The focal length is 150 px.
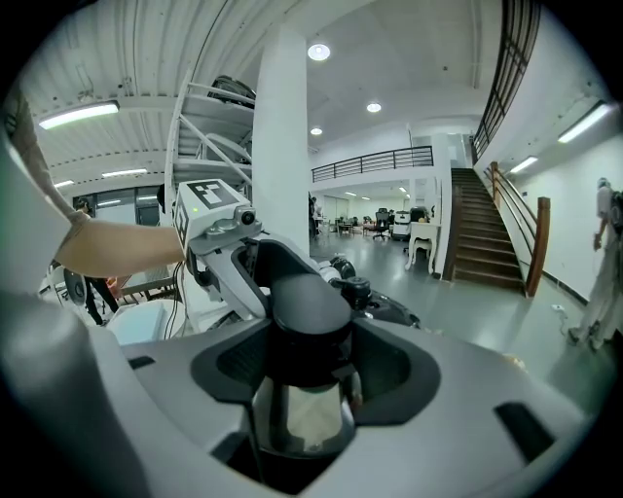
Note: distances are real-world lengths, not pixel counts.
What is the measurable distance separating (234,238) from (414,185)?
6338mm

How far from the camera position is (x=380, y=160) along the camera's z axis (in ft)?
17.512

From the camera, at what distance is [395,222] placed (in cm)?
473.7

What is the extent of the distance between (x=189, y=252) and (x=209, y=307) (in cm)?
90.2

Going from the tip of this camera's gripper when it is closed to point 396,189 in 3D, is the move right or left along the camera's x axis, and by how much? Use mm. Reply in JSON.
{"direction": "right", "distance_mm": 3774}

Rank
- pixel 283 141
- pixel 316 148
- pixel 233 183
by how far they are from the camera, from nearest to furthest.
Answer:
pixel 283 141 → pixel 233 183 → pixel 316 148

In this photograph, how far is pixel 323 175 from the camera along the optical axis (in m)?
6.976

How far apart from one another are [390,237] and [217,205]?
5.974 meters

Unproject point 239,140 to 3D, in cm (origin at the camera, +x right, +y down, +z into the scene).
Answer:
(-66.5, -97.5, 111.7)

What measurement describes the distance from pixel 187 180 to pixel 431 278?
3.011 m

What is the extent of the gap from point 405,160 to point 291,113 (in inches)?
245.23

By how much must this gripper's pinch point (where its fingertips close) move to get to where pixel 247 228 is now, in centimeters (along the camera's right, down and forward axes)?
(-7.7, -7.5, 7.8)

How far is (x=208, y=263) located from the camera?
129mm

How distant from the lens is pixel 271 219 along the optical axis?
0.704 m

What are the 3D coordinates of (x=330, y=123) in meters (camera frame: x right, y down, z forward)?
(0.829, -5.317, 5.276)

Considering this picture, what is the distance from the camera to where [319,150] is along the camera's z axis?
6874 millimetres

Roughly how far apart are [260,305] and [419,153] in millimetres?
7035

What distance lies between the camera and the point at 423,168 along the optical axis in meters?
4.227

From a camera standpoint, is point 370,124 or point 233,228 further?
point 370,124

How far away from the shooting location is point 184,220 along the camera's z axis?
0.438 feet

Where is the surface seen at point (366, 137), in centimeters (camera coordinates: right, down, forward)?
(244.3, -477.2, 543.2)

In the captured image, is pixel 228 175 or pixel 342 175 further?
pixel 342 175

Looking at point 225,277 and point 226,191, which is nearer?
point 225,277

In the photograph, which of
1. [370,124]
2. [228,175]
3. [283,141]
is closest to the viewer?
[283,141]

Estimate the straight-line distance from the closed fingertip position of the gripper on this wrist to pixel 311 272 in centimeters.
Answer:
7.1

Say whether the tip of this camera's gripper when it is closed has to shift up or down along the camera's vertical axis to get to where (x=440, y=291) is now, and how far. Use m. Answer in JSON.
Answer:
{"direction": "down", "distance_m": 0.523}

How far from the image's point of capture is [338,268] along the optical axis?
136.1cm
